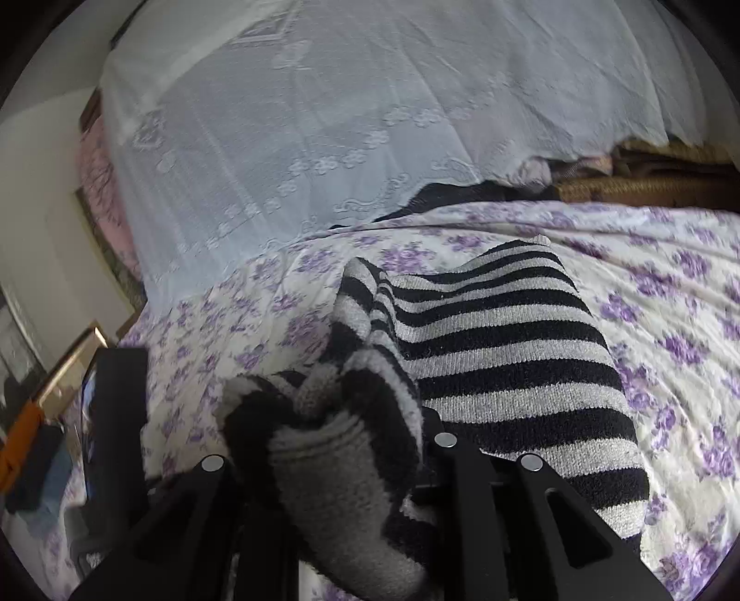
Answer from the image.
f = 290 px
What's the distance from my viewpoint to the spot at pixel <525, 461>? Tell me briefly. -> Looks like 6.8 centimetres.
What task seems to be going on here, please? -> Folding or handling a striped knit garment
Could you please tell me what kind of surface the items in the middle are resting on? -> A bed with a floral sheet
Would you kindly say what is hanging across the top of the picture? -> A sheer white curtain
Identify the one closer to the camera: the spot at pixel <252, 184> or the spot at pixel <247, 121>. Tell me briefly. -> The nearer one is the spot at pixel <247, 121>.
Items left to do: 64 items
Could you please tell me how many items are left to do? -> 64 items
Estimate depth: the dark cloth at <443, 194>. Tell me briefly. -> The dark cloth at <443, 194> sits about 51.9 centimetres away.
